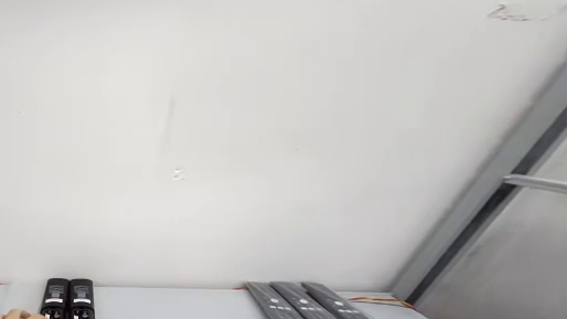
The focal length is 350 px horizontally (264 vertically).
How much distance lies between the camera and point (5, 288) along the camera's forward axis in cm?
41.8

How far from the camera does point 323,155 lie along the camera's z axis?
607 mm

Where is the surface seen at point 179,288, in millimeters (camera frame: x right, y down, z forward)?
(-143, 290, 602)

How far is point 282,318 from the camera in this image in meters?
0.541

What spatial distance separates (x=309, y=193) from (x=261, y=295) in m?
0.227

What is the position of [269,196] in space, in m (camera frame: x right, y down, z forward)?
(-0.010, 0.068, 0.603)

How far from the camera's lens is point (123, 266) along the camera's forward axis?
53.6cm

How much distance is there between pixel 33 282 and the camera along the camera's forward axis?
45.5cm

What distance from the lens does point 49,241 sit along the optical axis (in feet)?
1.527

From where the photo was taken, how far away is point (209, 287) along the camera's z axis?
0.628 m

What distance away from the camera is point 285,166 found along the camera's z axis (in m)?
0.590

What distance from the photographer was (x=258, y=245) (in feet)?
2.086

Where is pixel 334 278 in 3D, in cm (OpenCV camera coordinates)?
(10.7, 28.6, 74.4)
